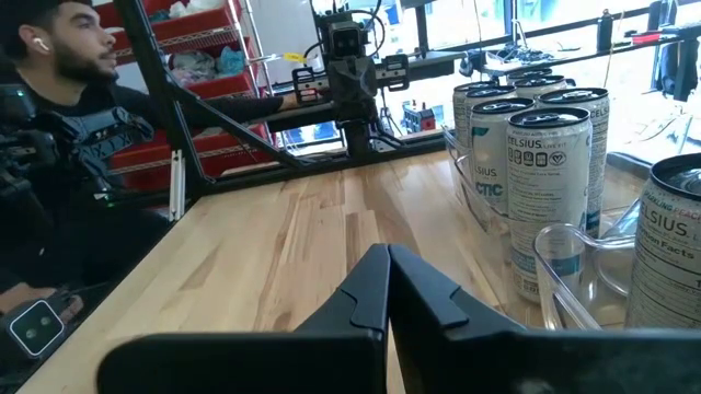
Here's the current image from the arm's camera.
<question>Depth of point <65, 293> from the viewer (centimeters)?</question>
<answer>41.1 cm</answer>
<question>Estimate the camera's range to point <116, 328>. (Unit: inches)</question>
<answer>15.3 in</answer>
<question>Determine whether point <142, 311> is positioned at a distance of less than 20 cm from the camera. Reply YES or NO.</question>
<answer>NO</answer>
